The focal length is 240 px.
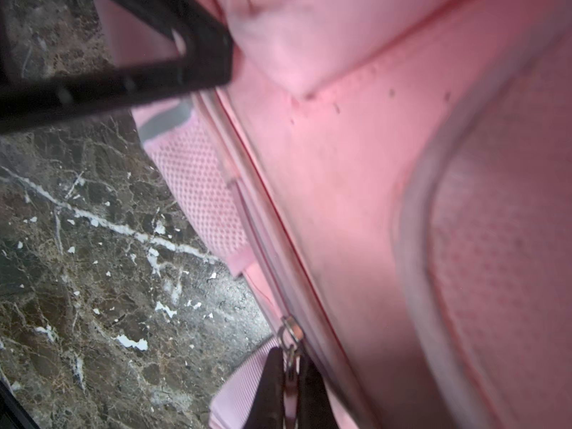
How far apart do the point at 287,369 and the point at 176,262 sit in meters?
0.130

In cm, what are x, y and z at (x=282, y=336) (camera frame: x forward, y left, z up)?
(8.7, 0.1, -4.2)

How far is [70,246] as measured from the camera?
0.212m

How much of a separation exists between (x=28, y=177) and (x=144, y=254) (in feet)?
0.488

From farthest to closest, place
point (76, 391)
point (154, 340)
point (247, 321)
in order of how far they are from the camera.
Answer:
point (76, 391) → point (154, 340) → point (247, 321)

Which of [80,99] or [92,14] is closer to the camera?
[80,99]

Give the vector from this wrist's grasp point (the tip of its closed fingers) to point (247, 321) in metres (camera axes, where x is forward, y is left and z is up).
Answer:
(0.070, 0.026, -0.015)

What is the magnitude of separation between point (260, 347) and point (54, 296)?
0.203 meters

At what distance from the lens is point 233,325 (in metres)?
0.165

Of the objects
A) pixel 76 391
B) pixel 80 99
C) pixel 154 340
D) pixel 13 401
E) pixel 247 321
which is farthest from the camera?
pixel 13 401

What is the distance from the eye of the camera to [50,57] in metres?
0.217

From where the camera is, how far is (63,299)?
0.215m

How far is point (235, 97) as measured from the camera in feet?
0.248

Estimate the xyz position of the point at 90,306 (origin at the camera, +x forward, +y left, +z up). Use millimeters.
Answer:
(206, 167, -74)

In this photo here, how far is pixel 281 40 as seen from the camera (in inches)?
2.52

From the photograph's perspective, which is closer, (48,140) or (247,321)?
(247,321)

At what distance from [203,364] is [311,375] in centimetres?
13.4

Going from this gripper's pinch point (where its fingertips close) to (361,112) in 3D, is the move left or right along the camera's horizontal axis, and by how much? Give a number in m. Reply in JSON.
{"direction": "right", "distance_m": 0.019}

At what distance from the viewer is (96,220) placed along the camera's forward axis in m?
0.203

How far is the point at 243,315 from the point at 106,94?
138 mm

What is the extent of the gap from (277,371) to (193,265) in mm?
119

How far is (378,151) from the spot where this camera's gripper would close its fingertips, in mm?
79

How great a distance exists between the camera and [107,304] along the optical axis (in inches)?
7.86

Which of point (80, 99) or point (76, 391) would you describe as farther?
point (76, 391)

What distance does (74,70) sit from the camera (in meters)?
0.209

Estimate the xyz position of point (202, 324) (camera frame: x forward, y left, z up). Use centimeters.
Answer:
(17.3, 6.0, -7.5)

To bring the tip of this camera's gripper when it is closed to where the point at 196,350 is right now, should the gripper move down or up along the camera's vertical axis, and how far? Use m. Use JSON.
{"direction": "down", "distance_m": 0.040}
